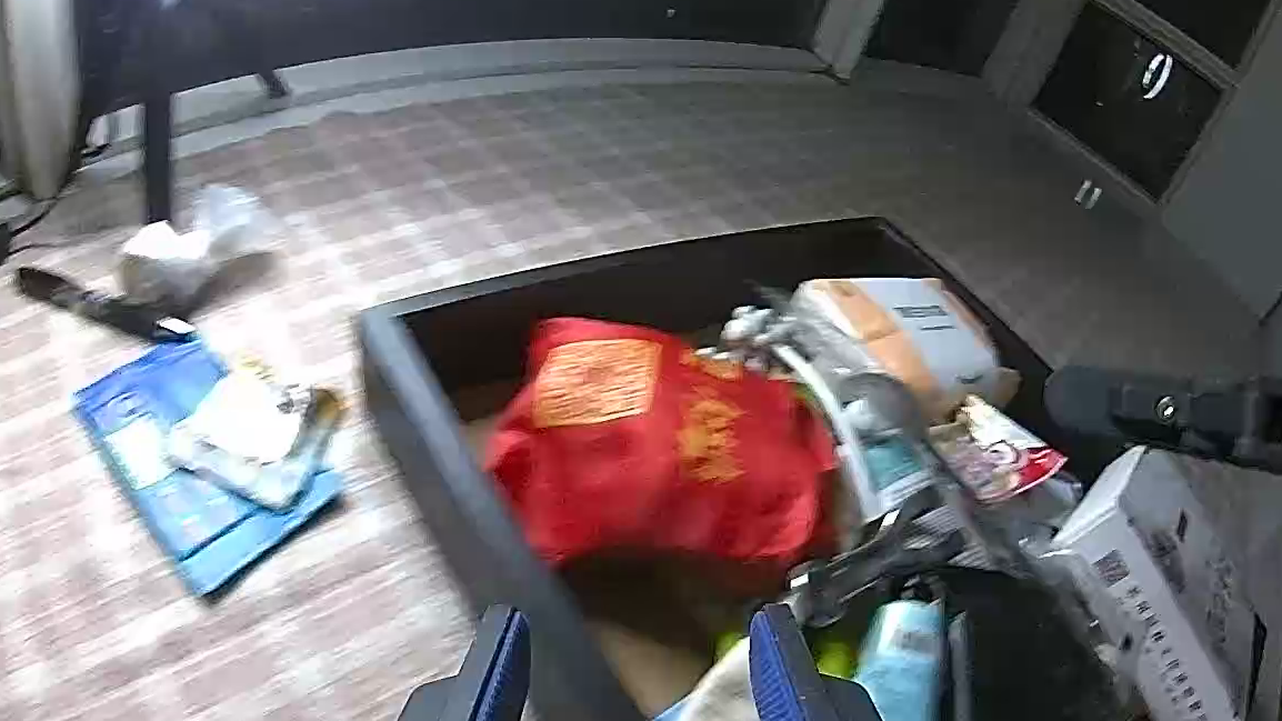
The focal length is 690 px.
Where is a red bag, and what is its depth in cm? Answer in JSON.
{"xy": [632, 439], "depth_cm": 21.2}
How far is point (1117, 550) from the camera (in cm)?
22.1
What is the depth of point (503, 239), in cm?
36.2
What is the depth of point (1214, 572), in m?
0.241
